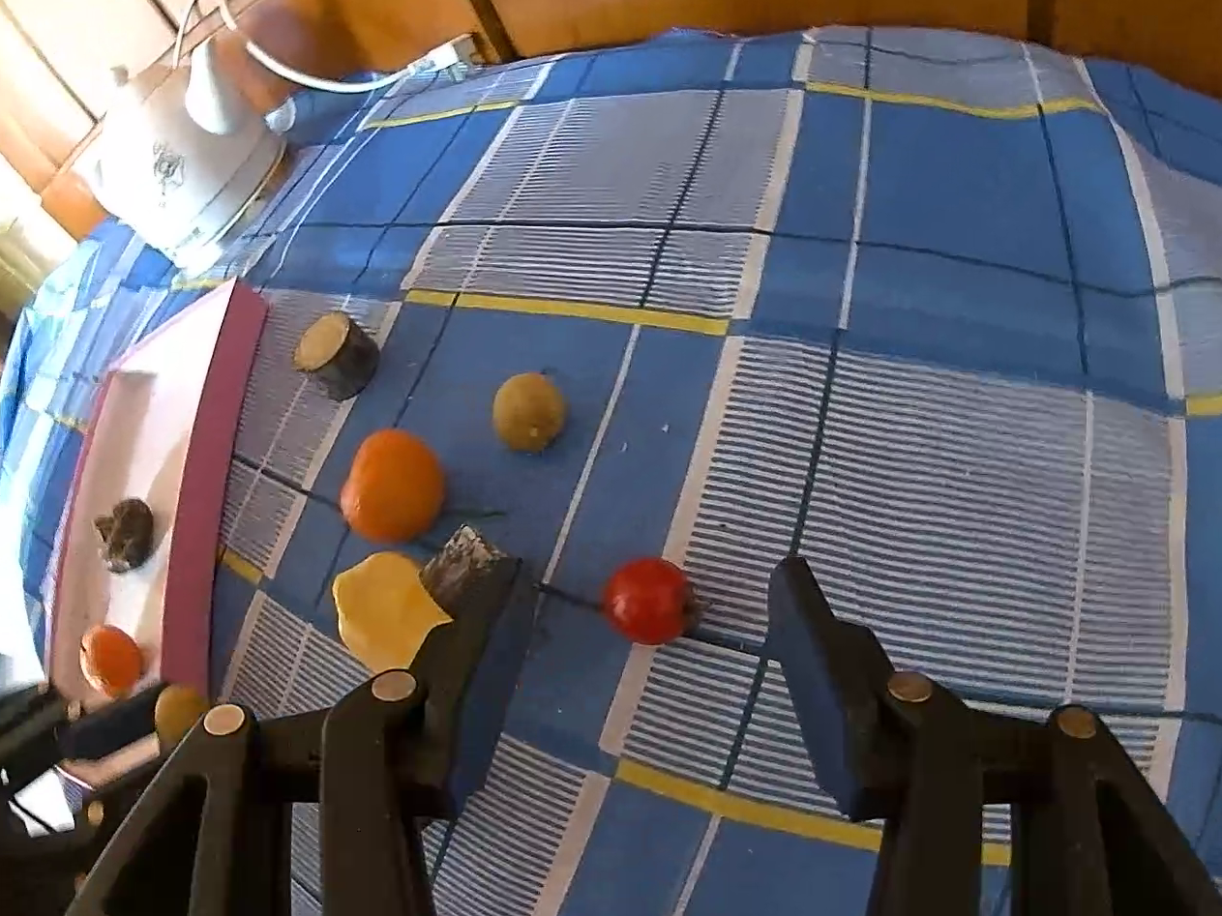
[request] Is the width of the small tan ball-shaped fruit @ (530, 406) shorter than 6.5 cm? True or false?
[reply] True.
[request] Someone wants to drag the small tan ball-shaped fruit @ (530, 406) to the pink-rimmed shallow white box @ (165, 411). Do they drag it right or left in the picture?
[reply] left
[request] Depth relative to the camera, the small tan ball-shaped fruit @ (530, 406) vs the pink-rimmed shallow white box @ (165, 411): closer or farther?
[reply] closer
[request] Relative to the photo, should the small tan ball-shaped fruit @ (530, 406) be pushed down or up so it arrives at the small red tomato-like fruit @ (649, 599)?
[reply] down
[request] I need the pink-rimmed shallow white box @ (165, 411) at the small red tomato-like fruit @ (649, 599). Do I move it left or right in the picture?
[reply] right
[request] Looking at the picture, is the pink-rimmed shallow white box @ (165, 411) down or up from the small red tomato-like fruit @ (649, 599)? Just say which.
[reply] up
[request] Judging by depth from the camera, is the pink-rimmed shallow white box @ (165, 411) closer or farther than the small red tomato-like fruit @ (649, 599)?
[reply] farther
